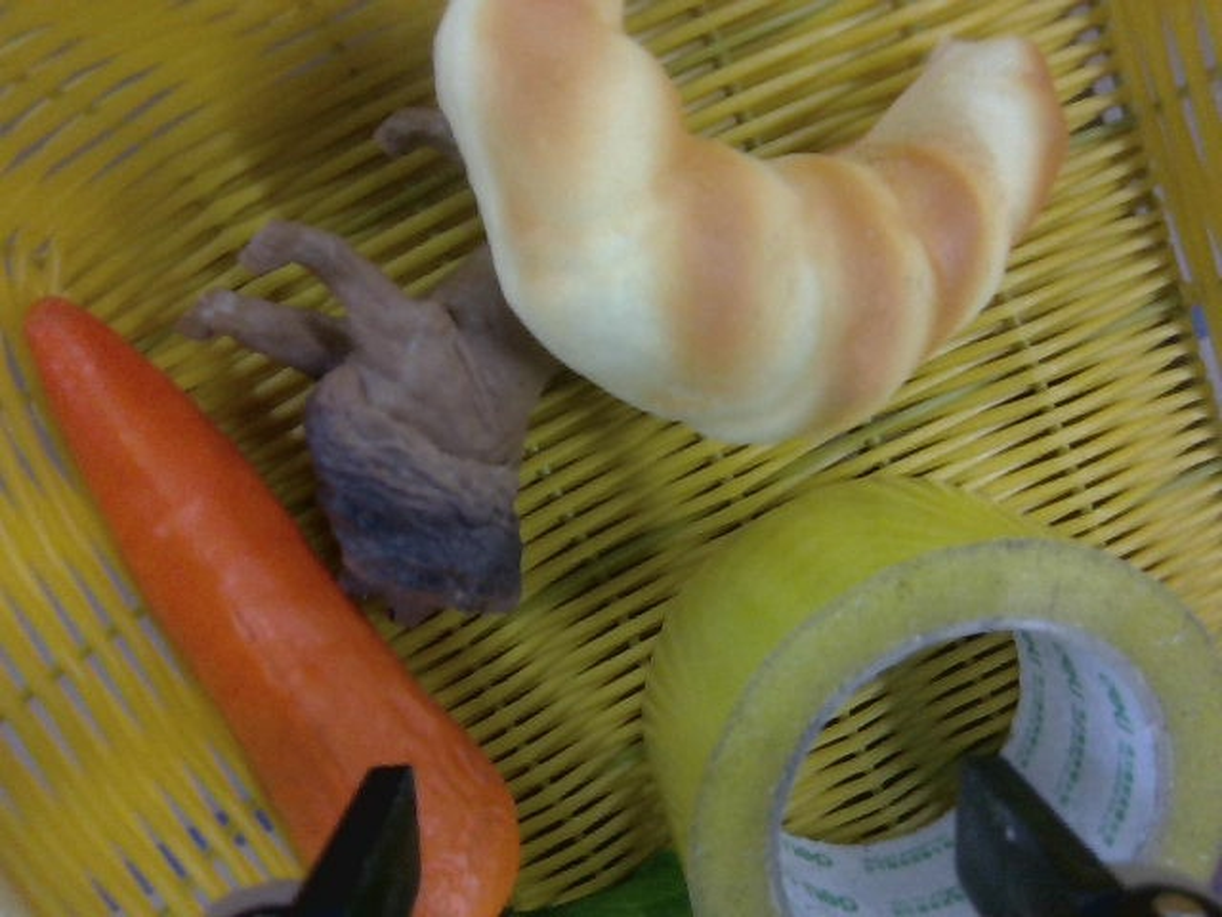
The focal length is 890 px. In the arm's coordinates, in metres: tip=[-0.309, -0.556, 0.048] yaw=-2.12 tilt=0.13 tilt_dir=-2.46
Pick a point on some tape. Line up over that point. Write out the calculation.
Tape: pixel (863, 574)
Where the gripper would land: (667, 746)
Offset right in the picture ~ 0.033 m
Offset up in the picture ~ 0.036 m
Picture right, in the arm's axes = (cos(yaw), sin(yaw)) = (cos(-2.12), sin(-2.12)) = (-0.522, -0.853)
Picture up, in the arm's axes = (-sin(yaw), cos(yaw)) = (0.853, -0.522)
Move = offset right * picture right + offset up * picture up = 0.033 * (-0.522, -0.853) + 0.036 * (0.853, -0.522) = (0.013, -0.047) m
New position = tip + move = (-0.309, -0.556) + (0.013, -0.047) = (-0.296, -0.603) m
Distance to move = sqrt(0.013**2 + (-0.047)**2) = 0.049 m
Lined up to begin with (within 0.02 m)? 0.049 >= 0.02, so no
